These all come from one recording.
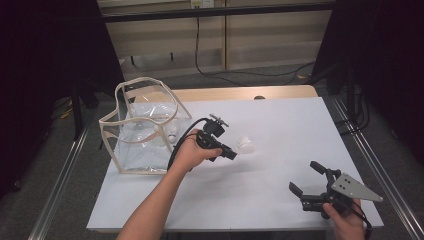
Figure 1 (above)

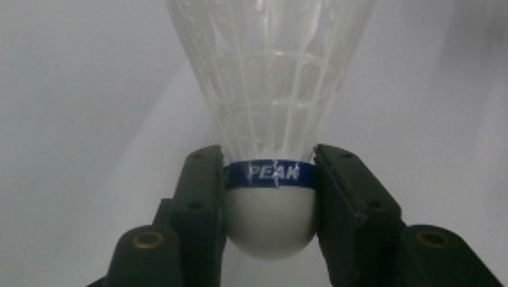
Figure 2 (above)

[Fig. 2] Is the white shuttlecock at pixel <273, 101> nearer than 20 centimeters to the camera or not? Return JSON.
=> {"estimate": true}
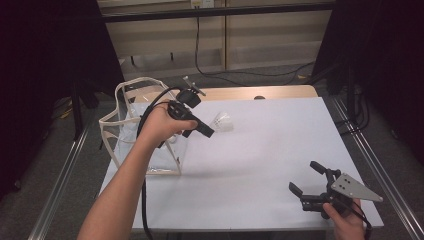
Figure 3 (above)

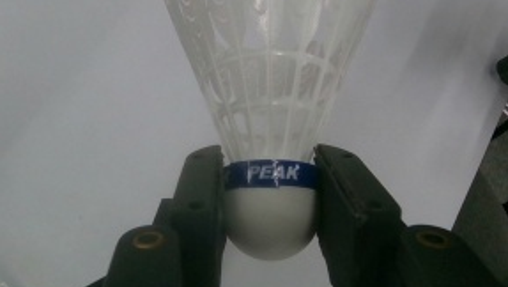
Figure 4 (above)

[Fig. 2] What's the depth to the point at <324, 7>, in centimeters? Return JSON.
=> {"estimate_cm": 8}
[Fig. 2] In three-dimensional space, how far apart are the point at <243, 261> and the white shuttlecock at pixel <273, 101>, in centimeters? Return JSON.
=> {"estimate_cm": 11}
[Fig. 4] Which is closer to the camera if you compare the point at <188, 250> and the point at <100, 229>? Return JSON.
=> {"estimate": "point at <188, 250>"}
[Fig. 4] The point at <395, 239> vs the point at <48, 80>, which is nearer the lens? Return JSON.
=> {"estimate": "point at <395, 239>"}
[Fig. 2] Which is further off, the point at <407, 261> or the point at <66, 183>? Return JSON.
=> {"estimate": "point at <66, 183>"}
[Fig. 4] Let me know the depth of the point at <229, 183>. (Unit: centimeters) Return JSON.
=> {"estimate_cm": 9}
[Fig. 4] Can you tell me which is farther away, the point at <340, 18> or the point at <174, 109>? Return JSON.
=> {"estimate": "point at <174, 109>"}
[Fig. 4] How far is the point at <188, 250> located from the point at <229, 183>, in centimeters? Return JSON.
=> {"estimate_cm": 2}
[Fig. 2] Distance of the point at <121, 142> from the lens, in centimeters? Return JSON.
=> {"estimate_cm": 17}
